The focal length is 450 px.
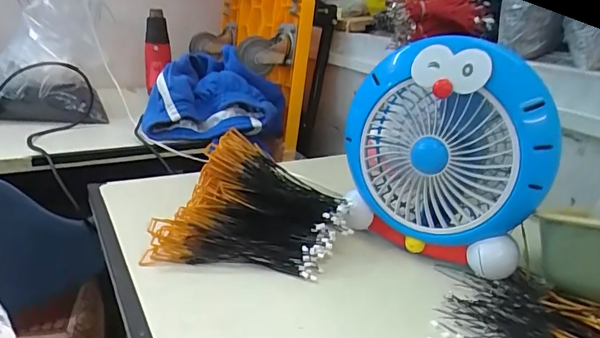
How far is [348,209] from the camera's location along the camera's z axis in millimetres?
576

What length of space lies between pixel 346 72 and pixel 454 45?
579 millimetres

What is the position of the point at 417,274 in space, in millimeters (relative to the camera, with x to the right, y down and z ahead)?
(136, 123, 531)

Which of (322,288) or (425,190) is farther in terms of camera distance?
(425,190)

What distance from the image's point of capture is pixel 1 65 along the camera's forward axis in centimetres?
101.7

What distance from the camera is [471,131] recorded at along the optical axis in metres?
0.51

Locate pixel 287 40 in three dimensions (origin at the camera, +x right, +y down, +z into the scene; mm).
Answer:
(-29, -303, 1075)

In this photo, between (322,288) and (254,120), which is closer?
(322,288)

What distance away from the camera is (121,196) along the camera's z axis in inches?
28.73

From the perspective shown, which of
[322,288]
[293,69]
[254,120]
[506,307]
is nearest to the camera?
[506,307]

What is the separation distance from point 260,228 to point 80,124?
2.078ft

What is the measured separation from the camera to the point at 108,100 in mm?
1148

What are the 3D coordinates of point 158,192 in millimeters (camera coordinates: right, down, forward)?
(-230, 39, 743)

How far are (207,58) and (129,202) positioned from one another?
0.50 metres

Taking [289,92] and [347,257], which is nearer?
[347,257]

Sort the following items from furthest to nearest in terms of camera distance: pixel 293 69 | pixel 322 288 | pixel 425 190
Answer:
pixel 293 69
pixel 425 190
pixel 322 288

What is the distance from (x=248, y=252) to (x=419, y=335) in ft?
0.69

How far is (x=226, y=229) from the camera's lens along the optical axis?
0.55m

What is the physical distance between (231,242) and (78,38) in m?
0.80

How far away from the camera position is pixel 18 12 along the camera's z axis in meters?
1.04

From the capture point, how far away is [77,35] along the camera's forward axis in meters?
1.08

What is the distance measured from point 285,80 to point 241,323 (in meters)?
0.74

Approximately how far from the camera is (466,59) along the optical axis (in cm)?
48.8
